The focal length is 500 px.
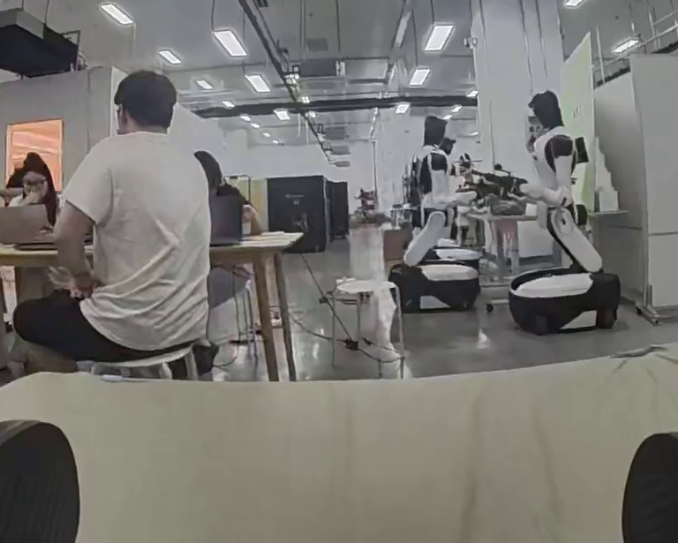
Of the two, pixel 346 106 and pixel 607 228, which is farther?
pixel 346 106

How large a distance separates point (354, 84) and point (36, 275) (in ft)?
22.718

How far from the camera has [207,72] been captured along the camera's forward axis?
8.200 m

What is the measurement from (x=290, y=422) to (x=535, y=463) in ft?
1.495

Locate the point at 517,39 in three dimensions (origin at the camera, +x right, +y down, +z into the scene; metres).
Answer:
(2.247, -2.847, 5.537)

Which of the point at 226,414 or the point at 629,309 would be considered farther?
the point at 629,309

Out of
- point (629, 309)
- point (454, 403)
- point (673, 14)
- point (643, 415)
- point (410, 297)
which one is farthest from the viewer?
point (673, 14)

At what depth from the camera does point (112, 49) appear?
704.9cm

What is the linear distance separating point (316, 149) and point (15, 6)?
5466mm

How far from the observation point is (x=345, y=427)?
0.910 meters

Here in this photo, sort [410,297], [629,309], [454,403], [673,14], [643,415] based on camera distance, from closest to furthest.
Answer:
[643,415]
[454,403]
[629,309]
[410,297]
[673,14]

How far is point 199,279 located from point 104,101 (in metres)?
6.081

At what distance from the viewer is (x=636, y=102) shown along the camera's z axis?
2.779m

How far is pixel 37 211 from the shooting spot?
2.216 m

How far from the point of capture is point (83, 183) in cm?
131.1

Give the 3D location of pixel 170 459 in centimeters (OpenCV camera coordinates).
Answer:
(-28.1, 32.3, 79.2)

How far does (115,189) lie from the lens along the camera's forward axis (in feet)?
4.395

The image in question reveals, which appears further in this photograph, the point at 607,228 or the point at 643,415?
the point at 607,228

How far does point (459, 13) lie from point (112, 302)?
716.8 centimetres

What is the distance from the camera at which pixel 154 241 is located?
54.34 inches

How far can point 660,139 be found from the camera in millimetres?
2774

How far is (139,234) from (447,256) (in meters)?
3.273

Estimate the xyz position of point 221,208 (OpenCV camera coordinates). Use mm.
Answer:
(-508, -262, 2116)
